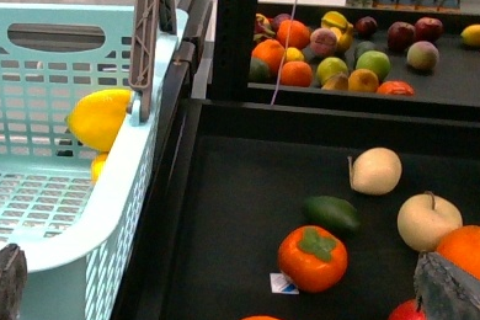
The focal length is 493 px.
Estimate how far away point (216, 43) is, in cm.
92.0
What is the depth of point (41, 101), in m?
0.535
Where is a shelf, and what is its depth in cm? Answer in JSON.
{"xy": [202, 218], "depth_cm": 73.9}
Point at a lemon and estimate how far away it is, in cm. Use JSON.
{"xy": [101, 118], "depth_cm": 47.8}
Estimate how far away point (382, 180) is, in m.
0.784
